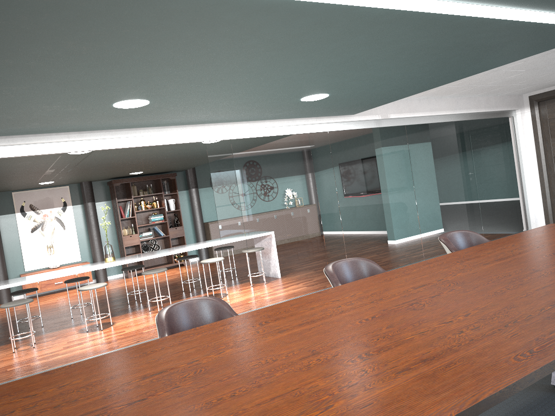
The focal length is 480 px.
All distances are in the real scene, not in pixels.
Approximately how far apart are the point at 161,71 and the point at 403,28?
4.39 feet

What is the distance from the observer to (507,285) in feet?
7.03

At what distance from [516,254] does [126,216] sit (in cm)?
825

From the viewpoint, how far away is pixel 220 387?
147 cm

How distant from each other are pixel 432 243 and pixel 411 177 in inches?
36.7

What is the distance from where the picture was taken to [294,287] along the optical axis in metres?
5.27

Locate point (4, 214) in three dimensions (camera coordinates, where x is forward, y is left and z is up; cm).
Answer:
(897, 510, -13)

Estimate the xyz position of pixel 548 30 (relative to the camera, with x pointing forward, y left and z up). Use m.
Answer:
(3.06, -1.72, 1.13)

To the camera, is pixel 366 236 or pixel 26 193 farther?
pixel 26 193

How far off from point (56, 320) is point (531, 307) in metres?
6.19

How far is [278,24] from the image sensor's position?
7.24 feet

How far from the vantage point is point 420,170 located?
20.9ft

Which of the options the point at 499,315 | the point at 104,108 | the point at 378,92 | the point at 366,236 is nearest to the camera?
the point at 499,315

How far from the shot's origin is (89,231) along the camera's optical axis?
375 inches

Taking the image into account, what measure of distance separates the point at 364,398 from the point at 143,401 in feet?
2.21

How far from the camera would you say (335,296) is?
8.01ft

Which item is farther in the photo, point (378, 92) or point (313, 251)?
point (313, 251)

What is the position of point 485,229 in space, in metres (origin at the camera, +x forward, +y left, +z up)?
(7.00, -3.03, -0.32)

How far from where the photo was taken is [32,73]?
2.38 meters

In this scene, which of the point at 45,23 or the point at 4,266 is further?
the point at 4,266

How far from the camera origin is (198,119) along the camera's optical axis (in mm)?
4411

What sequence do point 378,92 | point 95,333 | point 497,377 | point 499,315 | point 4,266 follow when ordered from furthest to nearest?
point 4,266 > point 95,333 > point 378,92 > point 499,315 > point 497,377

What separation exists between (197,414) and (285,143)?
4.20 meters
